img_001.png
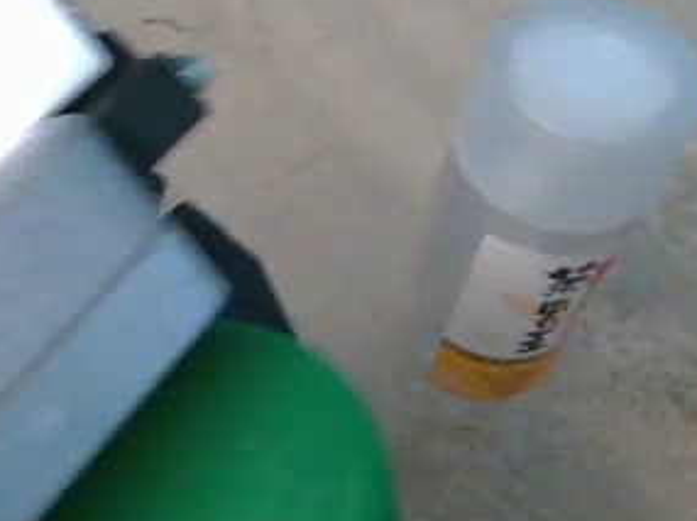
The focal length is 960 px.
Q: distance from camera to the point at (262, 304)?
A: Close to 15.6 centimeters.
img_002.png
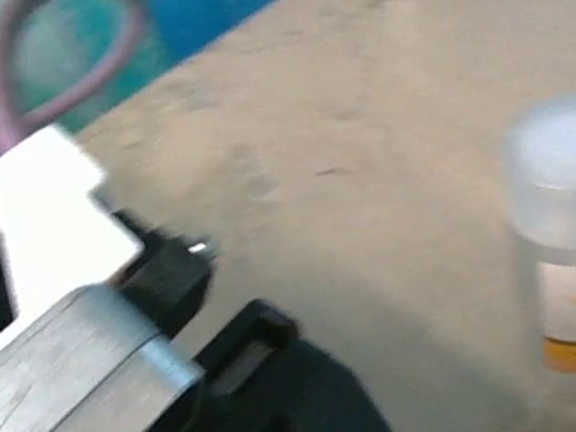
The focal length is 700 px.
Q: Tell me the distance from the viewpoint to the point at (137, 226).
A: 12.3 centimeters from the camera.
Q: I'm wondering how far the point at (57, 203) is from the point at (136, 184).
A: Approximately 47.8 centimeters.
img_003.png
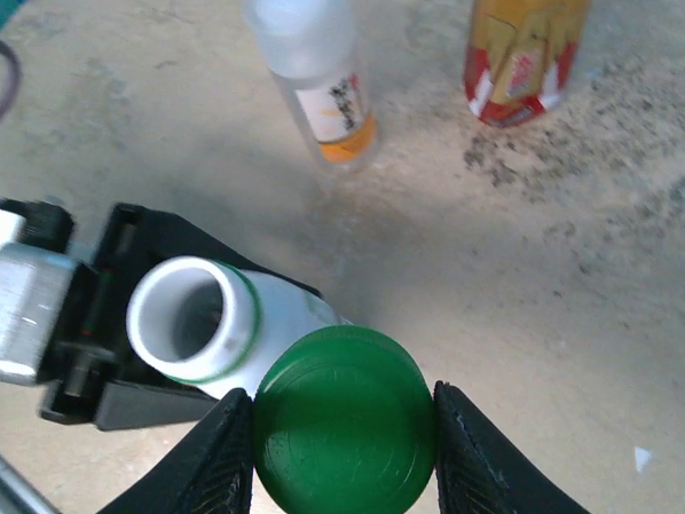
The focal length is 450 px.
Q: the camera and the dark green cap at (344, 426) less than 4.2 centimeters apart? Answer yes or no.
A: No.
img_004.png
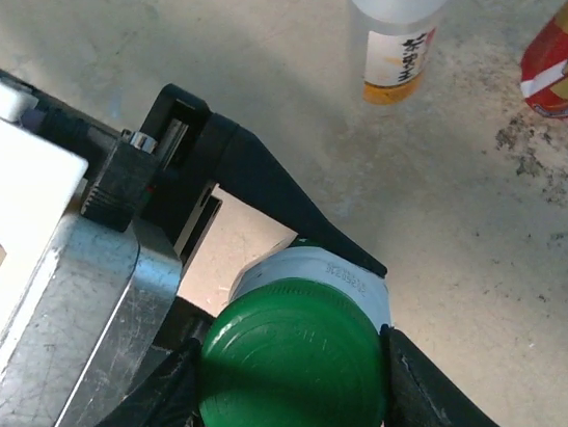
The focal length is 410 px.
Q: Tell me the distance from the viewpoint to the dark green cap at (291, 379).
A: About 8.3 centimeters from the camera.
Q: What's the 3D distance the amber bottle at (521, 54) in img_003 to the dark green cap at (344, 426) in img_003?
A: My estimate is 27.6 centimeters.
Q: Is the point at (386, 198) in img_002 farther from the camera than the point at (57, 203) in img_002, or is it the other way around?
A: The point at (386, 198) in img_002, I'd say.
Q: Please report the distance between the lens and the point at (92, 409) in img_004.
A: About 7.4 centimeters from the camera.
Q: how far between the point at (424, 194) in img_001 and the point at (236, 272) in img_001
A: Around 28.2 centimeters.
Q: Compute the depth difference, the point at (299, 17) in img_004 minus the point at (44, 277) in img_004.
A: I'd say 29.4 centimeters.
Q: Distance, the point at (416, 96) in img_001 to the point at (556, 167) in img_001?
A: Just about 21.8 centimeters.
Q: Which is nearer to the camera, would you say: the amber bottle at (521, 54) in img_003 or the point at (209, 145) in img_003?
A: Pretty sure it's the amber bottle at (521, 54) in img_003.
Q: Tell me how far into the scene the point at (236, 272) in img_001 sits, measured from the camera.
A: Around 15.5 centimeters.
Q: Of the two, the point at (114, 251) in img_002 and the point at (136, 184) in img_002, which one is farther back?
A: It would be the point at (136, 184) in img_002.
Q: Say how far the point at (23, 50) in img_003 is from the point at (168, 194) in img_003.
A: Somewhere around 30.7 centimeters.
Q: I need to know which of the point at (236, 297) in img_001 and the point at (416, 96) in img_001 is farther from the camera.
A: The point at (416, 96) in img_001 sits farther back.
